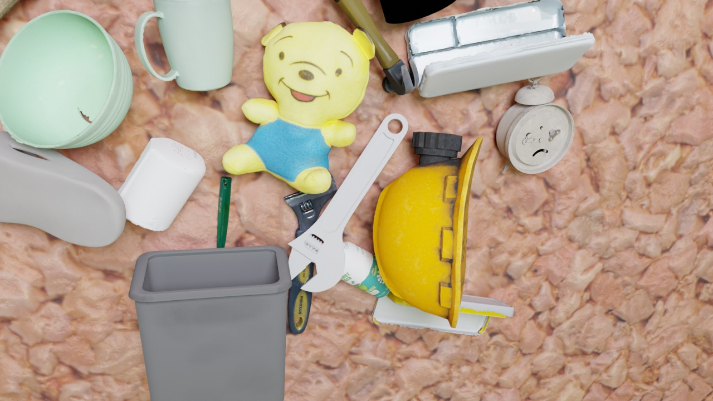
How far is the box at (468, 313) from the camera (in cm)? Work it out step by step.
Edges: (376, 302), (511, 316)
True size across the view ≈ 21.6 cm
Apparent size = sqrt((511 - 376)^2 + (316 - 302)^2) = 136 px
Focal length ≈ 510 px
Depth = focal length * true size / apparent size = 510 * 21.6 / 136 = 81.0 cm
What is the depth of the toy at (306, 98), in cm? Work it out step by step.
Edges: (331, 22), (279, 179)
True size across the view ≈ 20.6 cm
Apparent size = sqrt((331 - 279)^2 + (179 - 22)^2) = 165 px
Depth = focal length * true size / apparent size = 510 * 20.6 / 165 = 63.7 cm
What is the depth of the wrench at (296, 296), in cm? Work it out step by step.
Edges: (332, 177), (298, 334)
True size across the view ≈ 23.3 cm
Apparent size = sqrt((332 - 298)^2 + (334 - 177)^2) = 161 px
Depth = focal length * true size / apparent size = 510 * 23.3 / 161 = 73.8 cm
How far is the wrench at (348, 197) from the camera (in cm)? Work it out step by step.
Edges: (390, 114), (310, 292)
True size across the view ≈ 26.9 cm
Apparent size = sqrt((390 - 310)^2 + (292 - 114)^2) = 195 px
Depth = focal length * true size / apparent size = 510 * 26.9 / 195 = 70.4 cm
